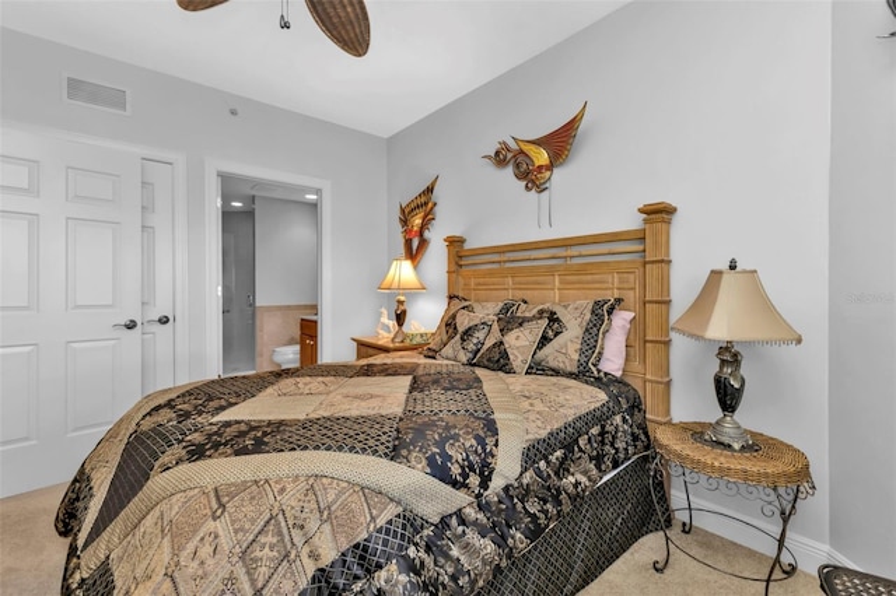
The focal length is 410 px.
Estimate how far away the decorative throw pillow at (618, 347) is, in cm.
216.1
